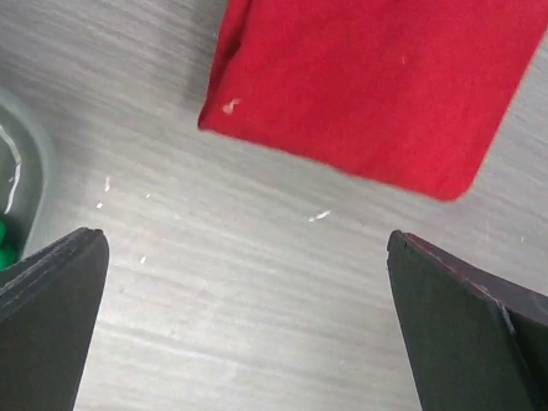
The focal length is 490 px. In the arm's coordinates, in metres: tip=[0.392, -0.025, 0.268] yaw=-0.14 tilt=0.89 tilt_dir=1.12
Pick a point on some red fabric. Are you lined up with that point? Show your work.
Red fabric: pixel (387, 19)
Going straight down, the gripper lands at: (137, 191)
Error right in the image ≈ 0.163 m
Error up in the image ≈ 0.125 m
Image right, in the arm's axes = (cos(yaw), sin(yaw)) = (cos(-0.14), sin(-0.14)) = (0.990, -0.140)
Image up, in the arm's axes = (-sin(yaw), cos(yaw)) = (0.140, 0.990)
Move = error right · image right + error up · image up = 0.163 · (0.990, -0.140) + 0.125 · (0.140, 0.990) = (0.179, 0.101) m
Goal = tip + move = (0.392, -0.025) + (0.179, 0.101) = (0.571, 0.076) m
Length of the move = √(0.179² + 0.101²) = 0.206 m
Lined up (within 0.02 m)? 0.206 ≥ 0.02, so no
